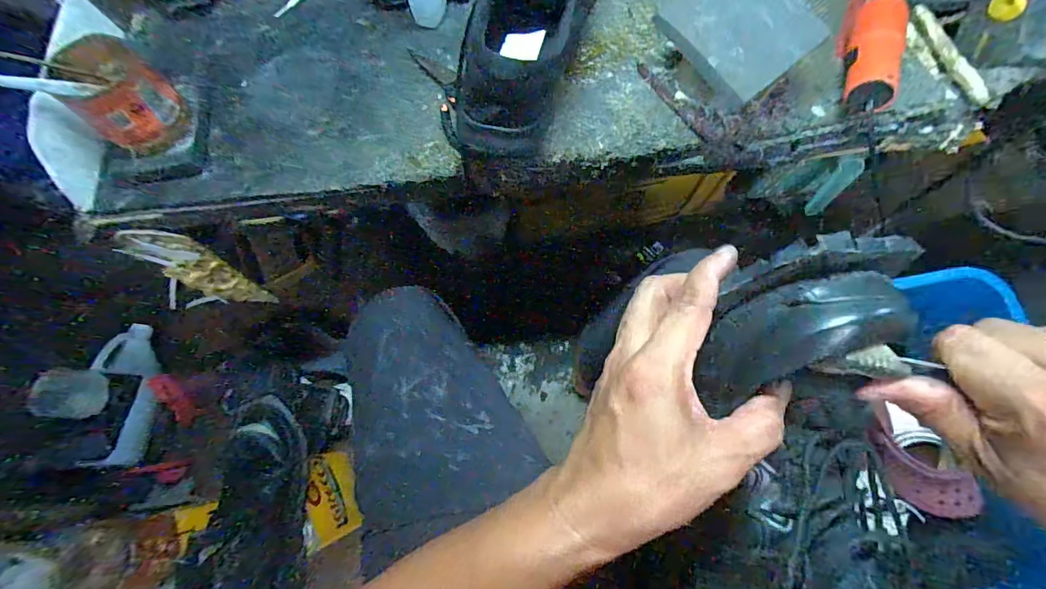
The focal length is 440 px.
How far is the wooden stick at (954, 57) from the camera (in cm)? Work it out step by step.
Edge pixels: (913, 8), (987, 104)
Real span ≈ 12.4 cm
Apparent span = √((987 - 913)² + (104 - 8)²) = 121 px
Distance = focal length × real span / apparent span = 440 × 12.4 / 121 = 45.1 cm
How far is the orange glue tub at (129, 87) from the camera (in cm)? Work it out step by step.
Edge pixels: (61, 48), (177, 142)
Real span ≈ 13.5 cm
Apparent span = √((177 - 61)² + (142 - 48)²) = 149 px
Distance = focal length × real span / apparent span = 440 × 13.5 / 149 = 39.9 cm
